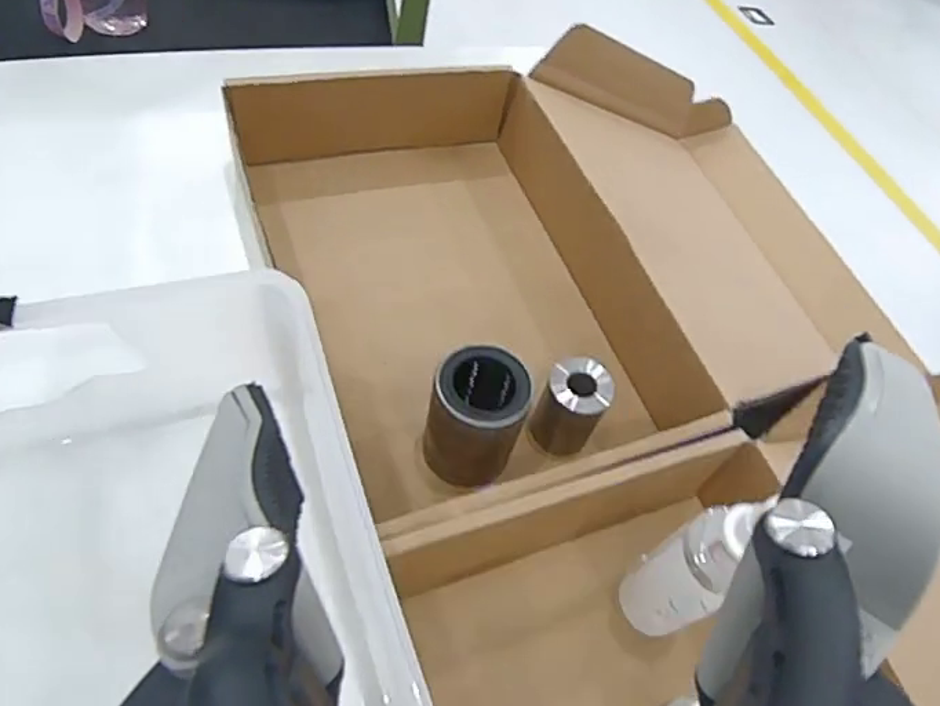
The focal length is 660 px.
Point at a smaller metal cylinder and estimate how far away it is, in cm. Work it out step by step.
Position in the image: (580, 399)
Edge pixels: (552, 455), (593, 358)
Size in the image = √((593 − 552)² + (455 − 358)²) = 105 px
True size ≈ 6.4 cm
Depth = focal length × true size / size in the image = 660 × 6.4 / 105 = 40.2 cm
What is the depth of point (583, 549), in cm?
37.8
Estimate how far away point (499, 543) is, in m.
0.335
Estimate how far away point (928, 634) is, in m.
0.346
